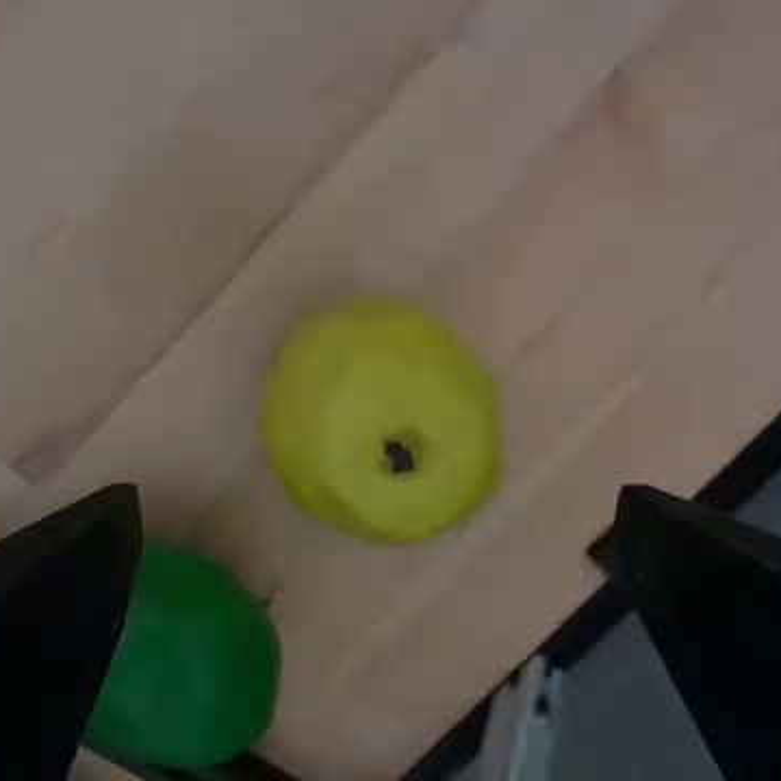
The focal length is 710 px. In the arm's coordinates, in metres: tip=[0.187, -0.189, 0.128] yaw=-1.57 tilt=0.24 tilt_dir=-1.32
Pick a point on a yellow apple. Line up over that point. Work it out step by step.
Yellow apple: at (382, 419)
Going straight down, the gripper lands at: (275, 361)
Error right in the image ≈ 0.023 m
Error up in the image ≈ -0.010 m
Image right, in the arm's axes = (cos(yaw), sin(yaw)) = (cos(-1.57), sin(-1.57)) = (0.001, -1.000)
Image up, in the arm's axes = (-sin(yaw), cos(yaw)) = (1.000, 0.001)
Move = error right × image right + error up × image up = 0.023 × (0.001, -1.000) + (-0.010) × (1.000, 0.001) = (-0.010, -0.023) m
New position = tip + move = (0.187, -0.189) + (-0.010, -0.023) = (0.177, -0.212) m
Length of the move = √((-0.010)² + (-0.023)²) = 0.025 m
Lined up to begin with (within 0.02 m)? 0.025 ≥ 0.02, so no
